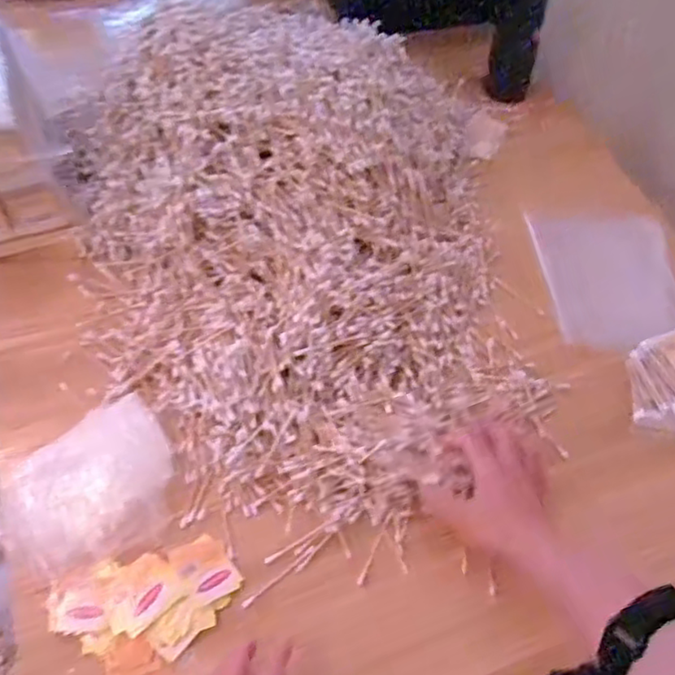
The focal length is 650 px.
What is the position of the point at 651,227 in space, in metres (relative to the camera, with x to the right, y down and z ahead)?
(0.361, -0.126, 0.726)

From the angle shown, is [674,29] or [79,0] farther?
[79,0]

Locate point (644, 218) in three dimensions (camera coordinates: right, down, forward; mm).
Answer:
(356, -138, 733)

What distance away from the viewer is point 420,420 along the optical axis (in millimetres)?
572

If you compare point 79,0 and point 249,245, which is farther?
point 79,0

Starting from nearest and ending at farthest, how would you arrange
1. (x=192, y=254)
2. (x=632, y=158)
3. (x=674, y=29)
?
(x=192, y=254) → (x=674, y=29) → (x=632, y=158)

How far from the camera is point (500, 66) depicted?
33.05 inches

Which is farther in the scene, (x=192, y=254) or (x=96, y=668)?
(x=192, y=254)

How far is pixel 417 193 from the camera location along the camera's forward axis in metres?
0.701

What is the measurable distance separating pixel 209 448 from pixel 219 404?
0.040m

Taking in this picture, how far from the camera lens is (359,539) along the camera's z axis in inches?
21.21

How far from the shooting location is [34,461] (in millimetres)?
556

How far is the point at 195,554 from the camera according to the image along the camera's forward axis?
0.537 meters

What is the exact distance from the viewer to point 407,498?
547mm

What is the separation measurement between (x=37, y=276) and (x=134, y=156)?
20.9cm

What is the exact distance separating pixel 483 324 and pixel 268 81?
347 mm

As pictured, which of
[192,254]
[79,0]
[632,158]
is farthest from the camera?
[79,0]

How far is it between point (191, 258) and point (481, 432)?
0.332m

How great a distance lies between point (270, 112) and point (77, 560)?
470 millimetres

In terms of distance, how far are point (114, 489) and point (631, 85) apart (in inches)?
30.88

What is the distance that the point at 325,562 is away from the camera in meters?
0.531

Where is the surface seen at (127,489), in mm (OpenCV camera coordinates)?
(-175, 129, 559)

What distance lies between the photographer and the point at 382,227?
2.250 ft
